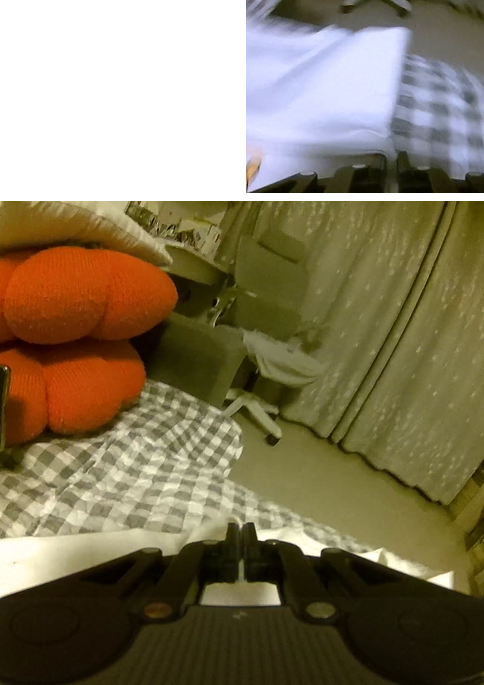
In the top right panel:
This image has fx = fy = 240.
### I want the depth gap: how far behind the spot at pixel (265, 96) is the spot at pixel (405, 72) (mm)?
Around 54mm deeper.

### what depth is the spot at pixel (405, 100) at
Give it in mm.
Approximately 220mm.

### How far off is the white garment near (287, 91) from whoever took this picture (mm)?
The depth is 207mm.

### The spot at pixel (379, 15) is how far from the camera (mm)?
Roughly 1298mm from the viewpoint.

